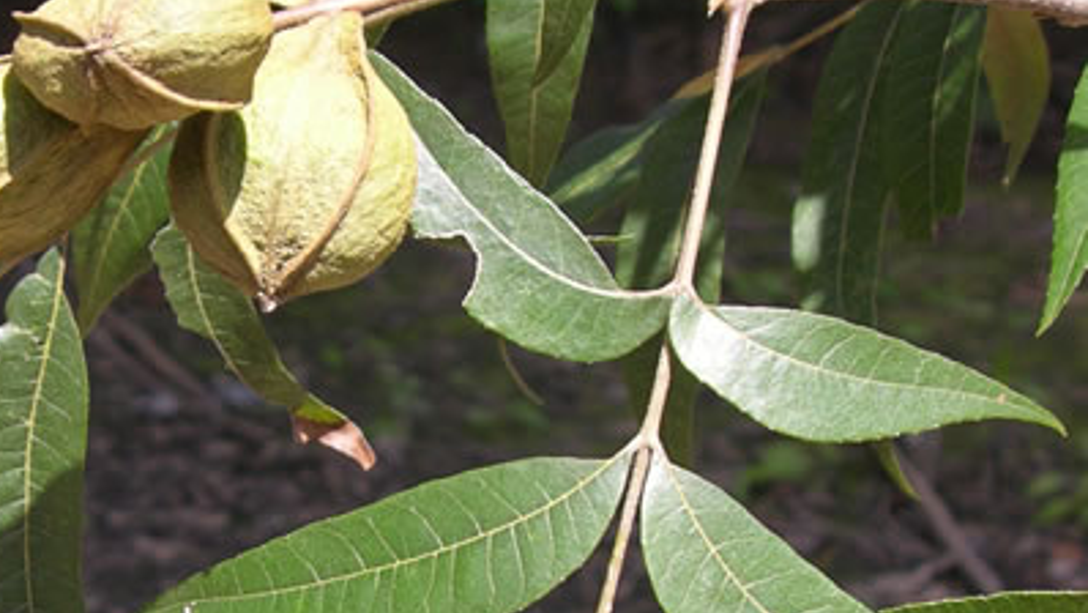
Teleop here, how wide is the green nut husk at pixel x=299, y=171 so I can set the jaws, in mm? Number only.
33
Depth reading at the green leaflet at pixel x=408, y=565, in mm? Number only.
379
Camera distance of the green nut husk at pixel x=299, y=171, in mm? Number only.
354
